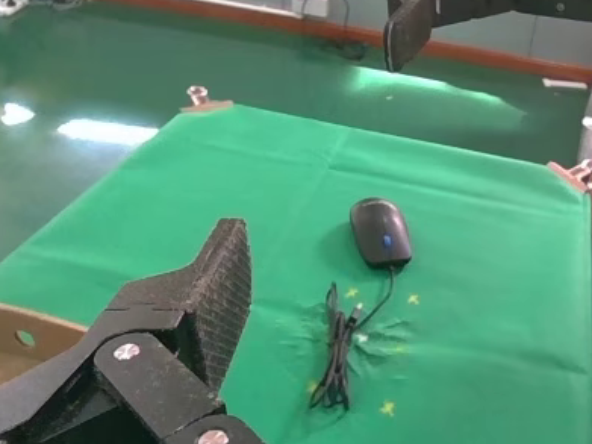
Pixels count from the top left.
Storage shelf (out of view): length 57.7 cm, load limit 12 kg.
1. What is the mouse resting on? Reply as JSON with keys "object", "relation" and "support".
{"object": "mouse", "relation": "on", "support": "green cloth"}
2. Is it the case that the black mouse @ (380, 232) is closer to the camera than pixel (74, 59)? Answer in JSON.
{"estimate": true}
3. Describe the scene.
A green cloth is clipped over a shiny green surface, with a dark wired computer mouse and its bundled cable lying on it. Black gripper parts show at the lower left and the top. Part of a brown, cardboard-like object is visible at the left edge.
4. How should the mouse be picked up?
Grip its sides gently; don't pull the cable.
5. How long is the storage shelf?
The storage shelf is 57.7 cm long.
